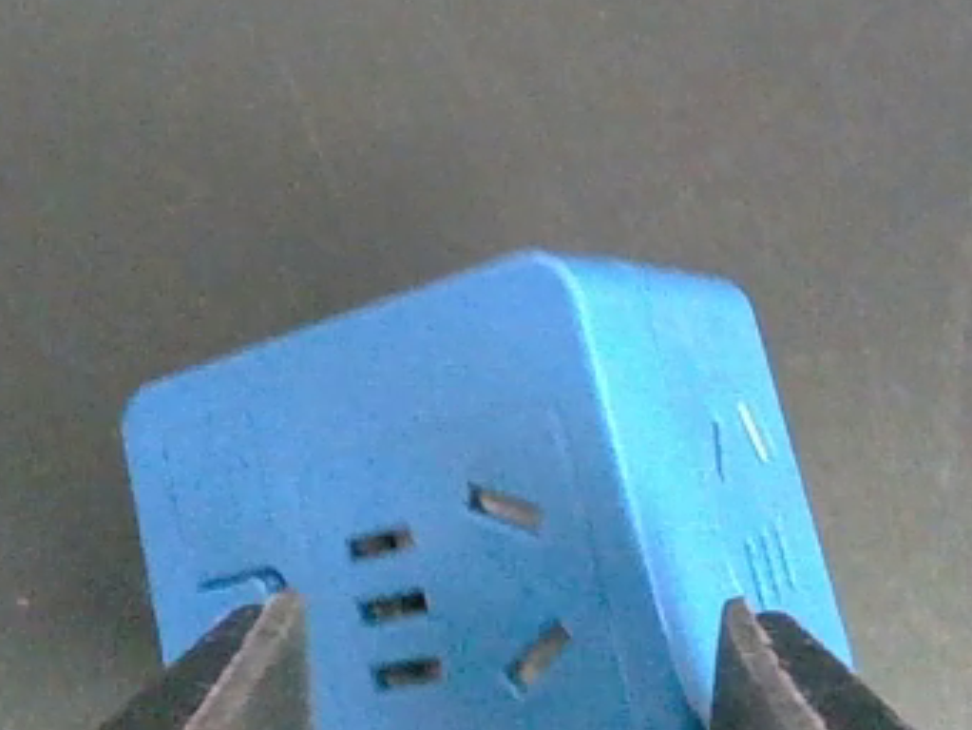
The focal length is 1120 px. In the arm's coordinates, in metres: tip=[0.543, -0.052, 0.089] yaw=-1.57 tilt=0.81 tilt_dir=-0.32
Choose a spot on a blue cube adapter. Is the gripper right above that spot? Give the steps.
Blue cube adapter: pixel (514, 471)
Going straight down, the gripper lands at: (497, 667)
Offset right in the image ≈ 0.001 m
Offset up in the image ≈ 0.017 m
Image right, in the arm's axes = (cos(yaw), sin(yaw)) = (cos(-1.57), sin(-1.57)) = (0.001, -1.000)
Image up, in the arm's axes = (-sin(yaw), cos(yaw)) = (1.000, 0.001)
Move = offset right * image right + offset up * image up = 0.001 * (0.001, -1.000) + 0.017 * (1.000, 0.001) = (0.017, -0.001) m
Target = tip + move = (0.543, -0.052) + (0.017, -0.001) = (0.560, -0.053) m
Distance to move = sqrt(0.017^2 + (-0.001)^2) = 0.017 m
Lined up (within 0.02 m)? 0.017 < 0.02, so yes
